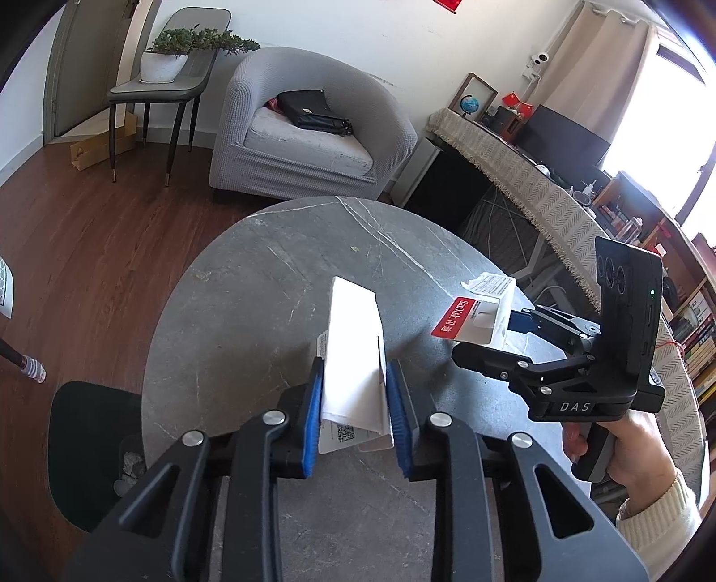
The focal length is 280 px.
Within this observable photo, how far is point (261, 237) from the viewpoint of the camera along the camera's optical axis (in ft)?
0.690

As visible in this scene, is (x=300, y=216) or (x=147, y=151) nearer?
(x=300, y=216)

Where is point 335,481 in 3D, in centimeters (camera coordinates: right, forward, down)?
(-1.0, 12.0, 9.7)

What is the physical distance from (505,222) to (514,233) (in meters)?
0.106

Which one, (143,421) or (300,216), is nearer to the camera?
(143,421)

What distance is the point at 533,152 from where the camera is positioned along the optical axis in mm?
1183

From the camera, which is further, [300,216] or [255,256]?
[300,216]

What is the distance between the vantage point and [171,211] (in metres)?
0.852

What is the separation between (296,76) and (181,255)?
95.4 centimetres

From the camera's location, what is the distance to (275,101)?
0.961m

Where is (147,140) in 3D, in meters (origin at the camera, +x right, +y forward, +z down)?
(-1.186, 1.037, -0.892)

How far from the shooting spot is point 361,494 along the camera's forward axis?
0.395 feet

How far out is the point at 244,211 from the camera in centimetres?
102.2

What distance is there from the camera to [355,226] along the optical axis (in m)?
0.280

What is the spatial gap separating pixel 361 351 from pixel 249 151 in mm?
914

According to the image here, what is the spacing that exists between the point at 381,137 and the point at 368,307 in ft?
3.373

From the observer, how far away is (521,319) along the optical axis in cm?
20.9
